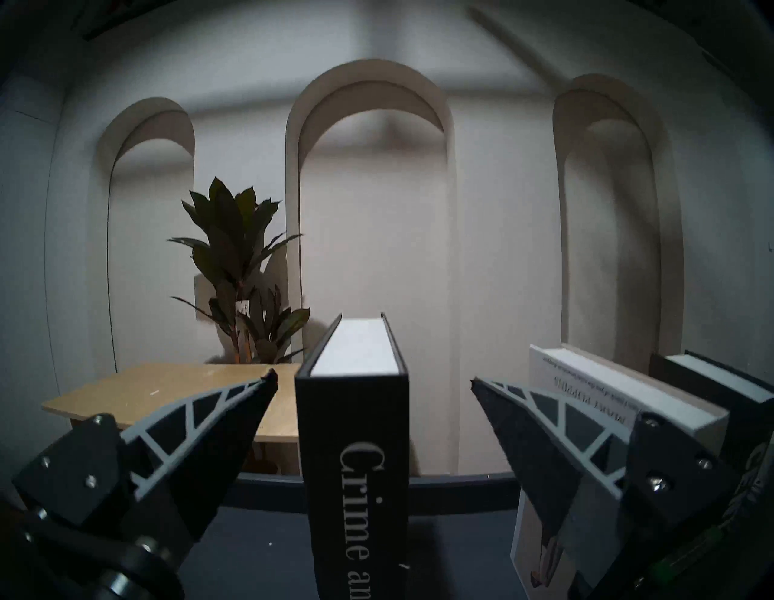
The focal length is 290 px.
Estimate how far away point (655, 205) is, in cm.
144.4
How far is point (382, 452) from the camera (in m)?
0.101
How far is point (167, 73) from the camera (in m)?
1.311
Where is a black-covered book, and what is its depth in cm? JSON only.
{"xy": [353, 378], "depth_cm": 9.8}
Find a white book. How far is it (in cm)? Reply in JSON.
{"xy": [616, 390], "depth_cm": 14.3}
